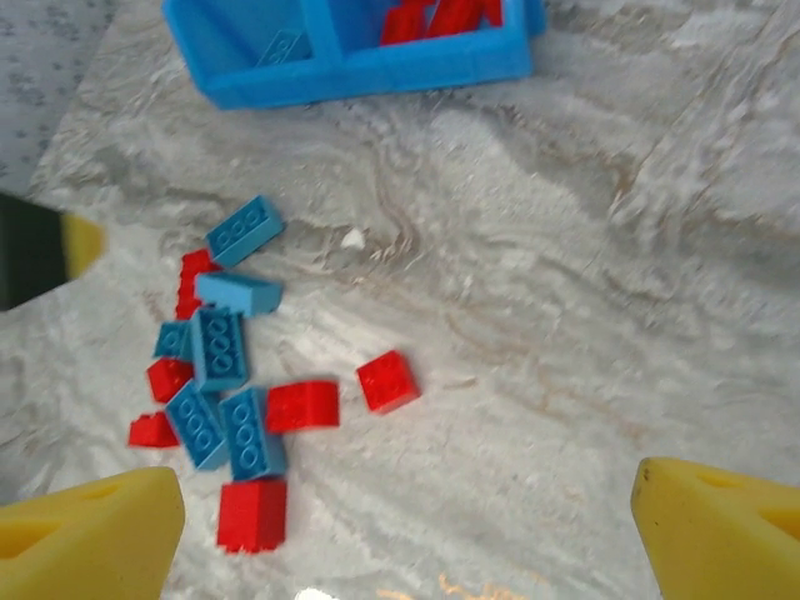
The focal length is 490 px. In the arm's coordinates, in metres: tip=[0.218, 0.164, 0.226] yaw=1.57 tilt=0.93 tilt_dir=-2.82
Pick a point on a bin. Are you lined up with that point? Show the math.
Bin: at (363, 75)
Spot straight below the gripper: (557, 504)
Offset right in the picture ≈ -0.097 m
Offset up in the picture ≈ 0.316 m
Picture right, in the arm's axes = (cos(yaw), sin(yaw)) = (cos(1.57), sin(1.57)) = (0.001, 1.000)
Picture up, in the arm's axes = (-sin(yaw), cos(yaw)) = (-1.000, 0.001)
Move = offset right × picture right + offset up × picture up = -0.097 × (0.001, 1.000) + 0.316 × (-1.000, 0.001) = (-0.316, -0.097) m
New position = tip + move = (0.218, 0.164) + (-0.316, -0.097) = (-0.098, 0.067) m
Distance to move = √((-0.316)² + (-0.097)²) = 0.331 m
Lined up (within 0.02 m)? 0.331 ≥ 0.02, so no
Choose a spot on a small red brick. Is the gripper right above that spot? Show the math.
Small red brick: at (388, 380)
Spot straight below the gripper: (557, 504)
Offset right in the picture ≈ -0.092 m
Offset up in the picture ≈ 0.077 m
Picture right, in the arm's axes = (cos(yaw), sin(yaw)) = (cos(1.57), sin(1.57)) = (0.001, 1.000)
Picture up, in the arm's axes = (-sin(yaw), cos(yaw)) = (-1.000, 0.001)
Move = offset right × picture right + offset up × picture up = -0.092 × (0.001, 1.000) + 0.077 × (-1.000, 0.001) = (-0.077, -0.092) m
New position = tip + move = (0.218, 0.164) + (-0.077, -0.092) = (0.141, 0.072) m
Distance to move = √((-0.077)² + (-0.092)²) = 0.120 m
Lined up (within 0.02 m)? 0.120 ≥ 0.02, so no
